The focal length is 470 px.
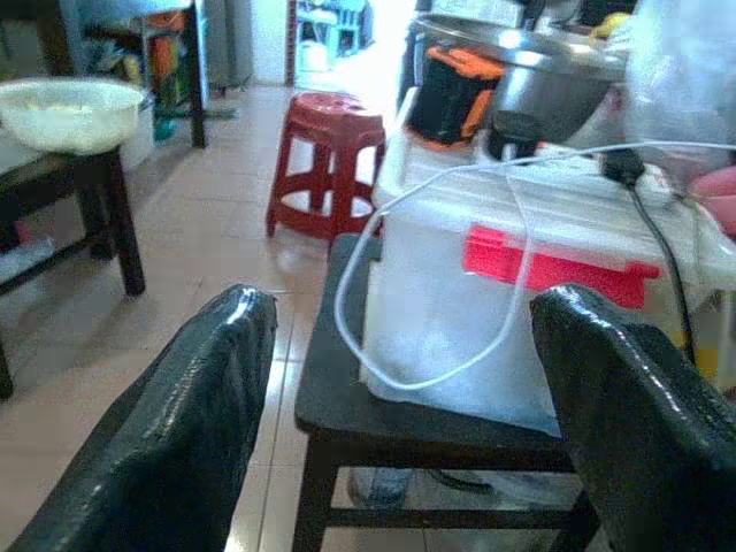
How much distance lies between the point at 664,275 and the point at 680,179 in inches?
6.62

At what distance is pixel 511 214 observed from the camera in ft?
1.14

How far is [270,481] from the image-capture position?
0.87 m

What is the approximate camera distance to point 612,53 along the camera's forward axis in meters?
0.57

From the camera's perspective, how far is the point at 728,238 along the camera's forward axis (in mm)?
370

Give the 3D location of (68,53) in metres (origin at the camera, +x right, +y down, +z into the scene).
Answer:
(-0.679, -0.495, 1.047)

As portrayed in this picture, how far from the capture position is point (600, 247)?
33.4 centimetres

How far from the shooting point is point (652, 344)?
71mm

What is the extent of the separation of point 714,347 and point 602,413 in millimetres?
395

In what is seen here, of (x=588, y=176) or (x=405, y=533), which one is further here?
(x=405, y=533)

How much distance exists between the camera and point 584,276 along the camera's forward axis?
34.4 cm

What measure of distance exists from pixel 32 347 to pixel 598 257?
118.9cm

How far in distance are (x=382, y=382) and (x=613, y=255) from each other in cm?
24.3

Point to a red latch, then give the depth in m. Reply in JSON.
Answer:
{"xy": [552, 270], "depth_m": 0.344}

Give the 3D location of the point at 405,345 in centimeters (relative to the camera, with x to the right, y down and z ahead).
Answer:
(3.5, 6.9, 42.8)

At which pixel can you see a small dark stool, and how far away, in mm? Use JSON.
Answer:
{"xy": [344, 403], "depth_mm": 482}

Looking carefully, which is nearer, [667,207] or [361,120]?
[667,207]

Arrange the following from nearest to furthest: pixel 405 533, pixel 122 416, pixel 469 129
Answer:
pixel 122 416
pixel 469 129
pixel 405 533

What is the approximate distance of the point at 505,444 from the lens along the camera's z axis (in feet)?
1.50

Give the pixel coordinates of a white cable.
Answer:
[340, 297]
